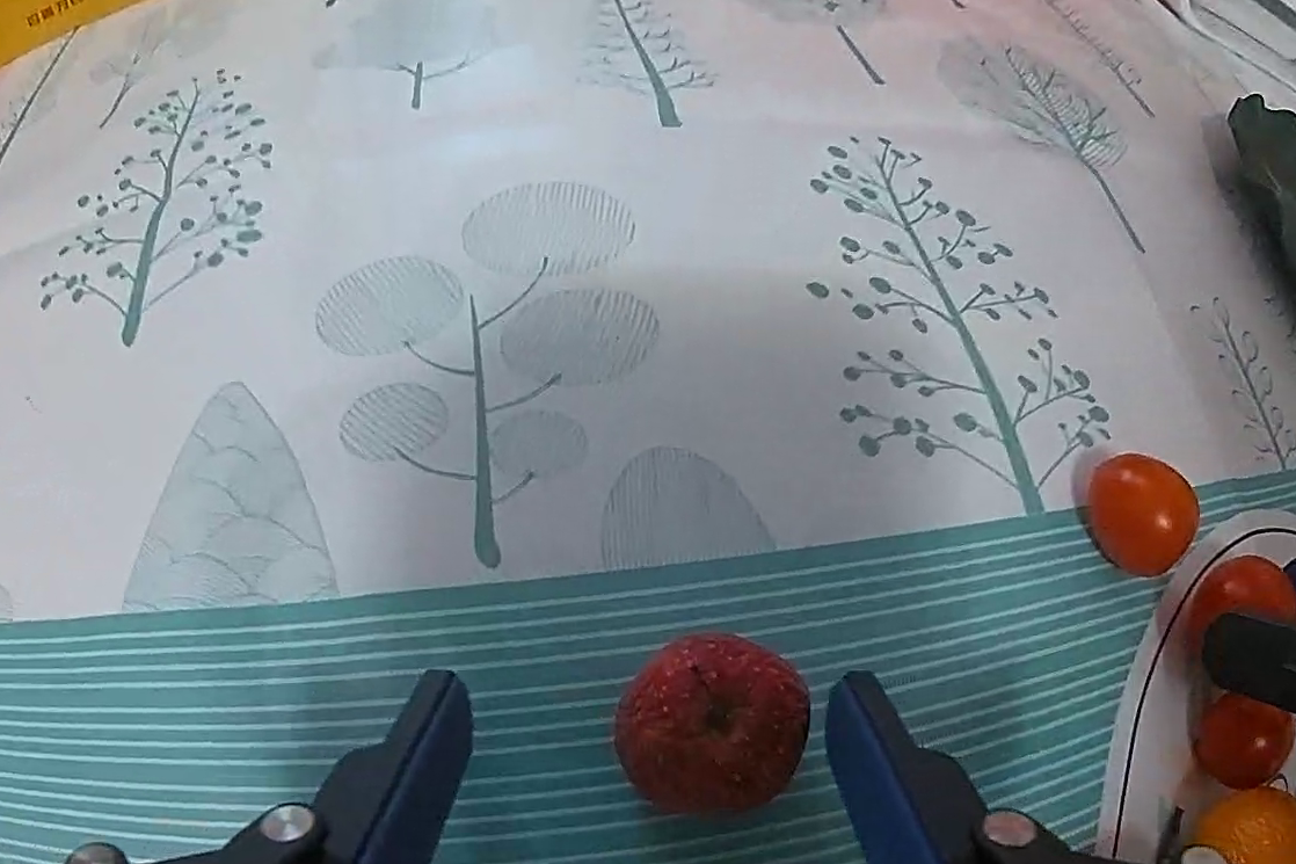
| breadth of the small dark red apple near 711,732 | 1.3 inches. |
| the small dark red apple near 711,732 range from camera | 4.2 inches. |
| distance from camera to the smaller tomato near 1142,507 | 5.3 inches. |
